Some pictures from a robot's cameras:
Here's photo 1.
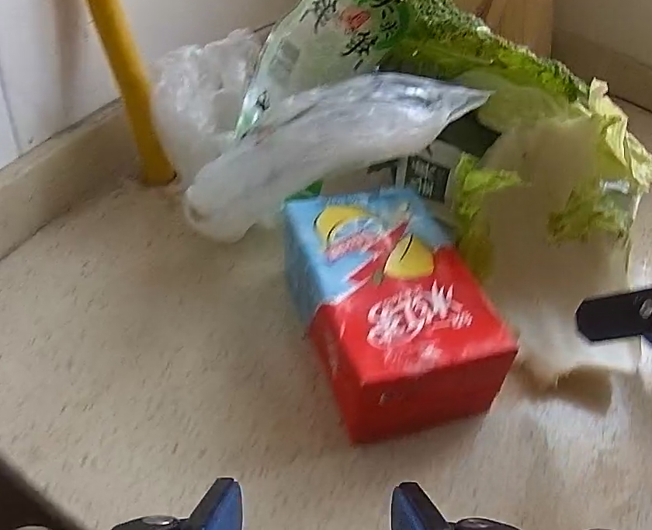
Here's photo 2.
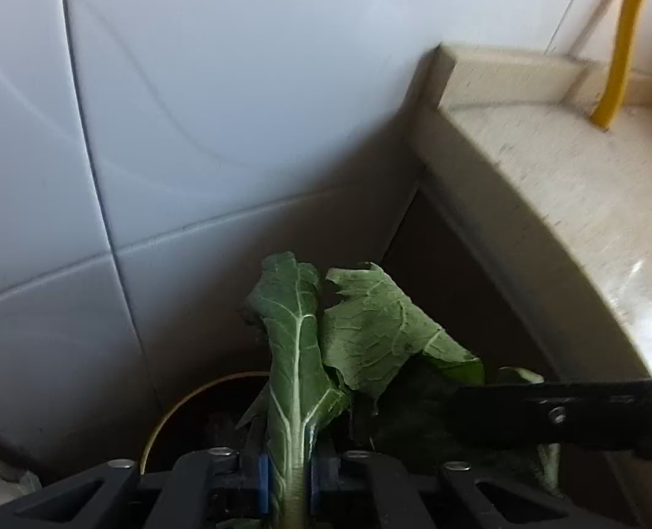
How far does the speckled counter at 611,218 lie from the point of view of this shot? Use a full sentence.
The speckled counter at 611,218 sits 0.235 m from the camera.
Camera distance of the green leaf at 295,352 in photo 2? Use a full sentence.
The camera's distance to the green leaf at 295,352 in photo 2 comes out to 0.130 m.
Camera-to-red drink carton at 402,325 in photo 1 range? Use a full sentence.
The red drink carton at 402,325 in photo 1 has a depth from the camera of 0.205 m.
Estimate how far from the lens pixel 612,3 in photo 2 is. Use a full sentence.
The range from the camera to pixel 612,3 in photo 2 is 0.281 m.
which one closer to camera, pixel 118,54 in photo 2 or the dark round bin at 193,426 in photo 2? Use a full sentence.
Of the dark round bin at 193,426 in photo 2 and pixel 118,54 in photo 2, the one nearer the lens is pixel 118,54 in photo 2.
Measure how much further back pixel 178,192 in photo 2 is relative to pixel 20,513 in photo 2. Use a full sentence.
Compared with pixel 20,513 in photo 2, pixel 178,192 in photo 2 is farther from the lens by 0.178 m.
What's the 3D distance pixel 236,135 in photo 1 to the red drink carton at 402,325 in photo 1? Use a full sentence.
The vector from pixel 236,135 in photo 1 to the red drink carton at 402,325 in photo 1 has a length of 0.134 m.
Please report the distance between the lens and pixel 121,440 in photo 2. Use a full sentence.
Pixel 121,440 in photo 2 has a depth from the camera of 0.408 m.
